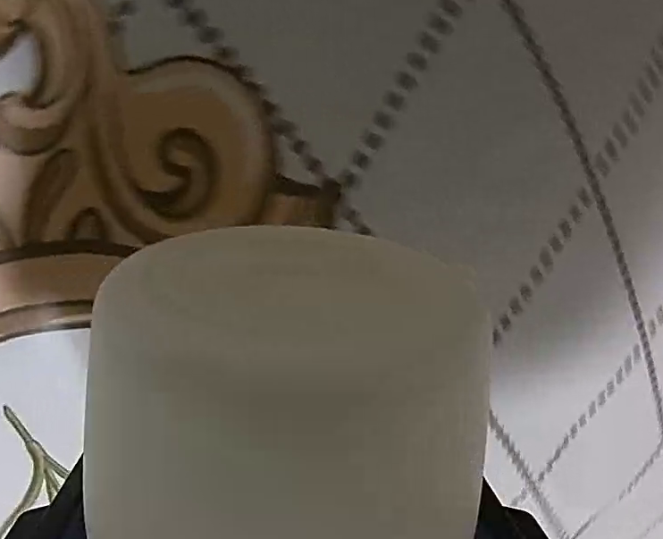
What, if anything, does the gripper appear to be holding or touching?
A pale, smooth object lies between the dark parts at the bottom edge, but whether it is being held cannot be confirmed from this view.
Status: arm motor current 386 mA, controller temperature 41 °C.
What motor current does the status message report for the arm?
The reported arm motor current is 386 mA.
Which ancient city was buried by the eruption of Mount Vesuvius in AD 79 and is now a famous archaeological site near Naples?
The city was Pompeii.
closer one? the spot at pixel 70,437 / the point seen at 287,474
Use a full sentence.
The spot at pixel 70,437 and the point seen at 287,474 differ in depth, and the closer of them is the point seen at 287,474.
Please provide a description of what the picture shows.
The picture shows a plain, pale, rounded object close to the camera, in front of a light surface printed with dotted diagonal lines and a brown scroll design.
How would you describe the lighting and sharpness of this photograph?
The photograph is dimly lit and somewhat soft, with a brighter area toward the lower right.
